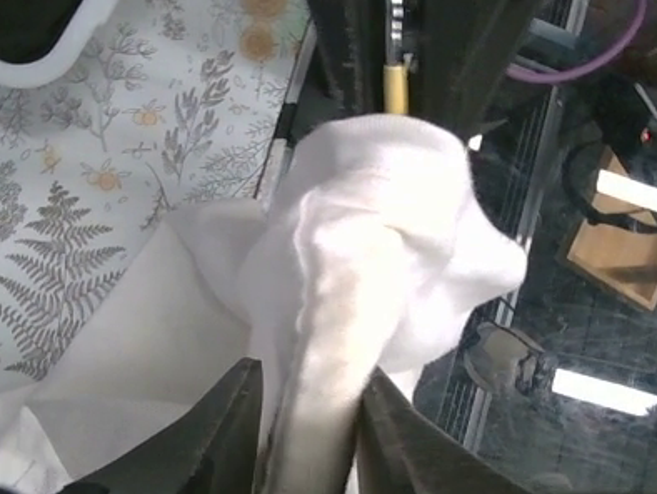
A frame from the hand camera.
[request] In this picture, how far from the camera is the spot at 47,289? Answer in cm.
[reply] The camera is 46.9 cm from the spot at 47,289.
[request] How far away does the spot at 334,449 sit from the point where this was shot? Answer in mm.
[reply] Its depth is about 118 mm.
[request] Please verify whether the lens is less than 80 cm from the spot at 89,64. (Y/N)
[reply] Y
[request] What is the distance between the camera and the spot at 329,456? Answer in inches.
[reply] I'd estimate 4.6 in.
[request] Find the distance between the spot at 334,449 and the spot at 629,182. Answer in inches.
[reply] Somewhere around 21.7 in.
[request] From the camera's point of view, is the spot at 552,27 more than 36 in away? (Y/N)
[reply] N
